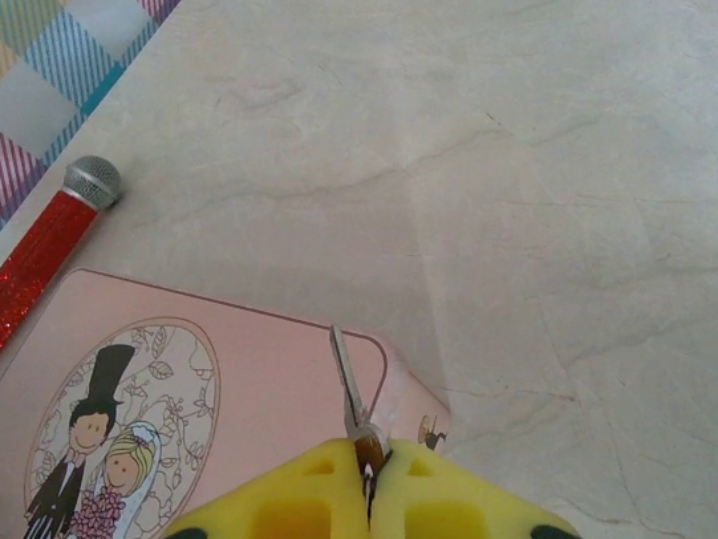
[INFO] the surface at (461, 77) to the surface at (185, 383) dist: 29 cm
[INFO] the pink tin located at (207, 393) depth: 23 cm
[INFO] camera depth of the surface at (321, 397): 21 cm
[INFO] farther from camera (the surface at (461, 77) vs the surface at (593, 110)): the surface at (461, 77)
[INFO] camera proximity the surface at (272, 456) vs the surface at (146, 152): the surface at (272, 456)
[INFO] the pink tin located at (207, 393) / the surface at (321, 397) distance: 6 cm
